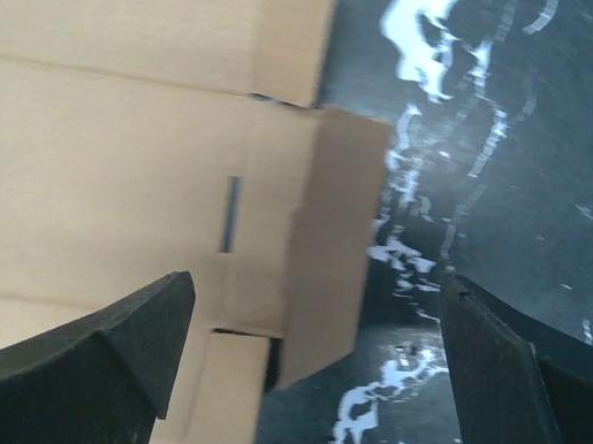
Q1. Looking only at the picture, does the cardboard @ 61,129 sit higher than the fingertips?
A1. yes

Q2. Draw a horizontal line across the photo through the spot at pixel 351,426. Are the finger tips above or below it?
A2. above

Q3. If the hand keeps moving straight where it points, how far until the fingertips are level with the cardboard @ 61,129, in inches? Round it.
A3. 3

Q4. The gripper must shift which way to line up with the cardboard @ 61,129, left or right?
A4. left

